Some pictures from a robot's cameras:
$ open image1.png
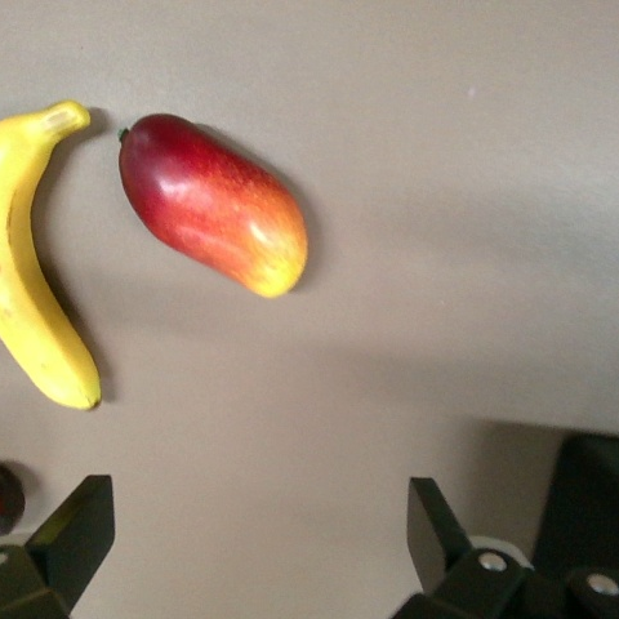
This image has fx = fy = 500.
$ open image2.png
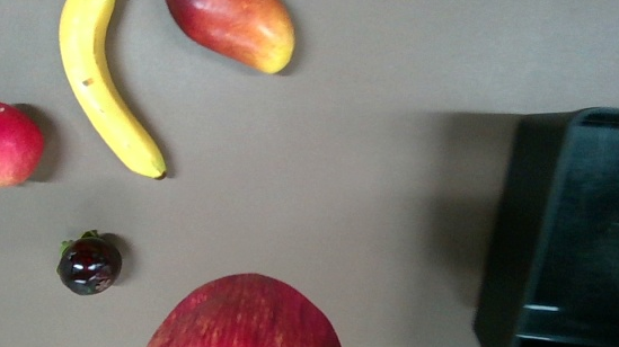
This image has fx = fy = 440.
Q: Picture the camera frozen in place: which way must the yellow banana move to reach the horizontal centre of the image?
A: right
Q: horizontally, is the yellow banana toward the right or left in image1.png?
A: left
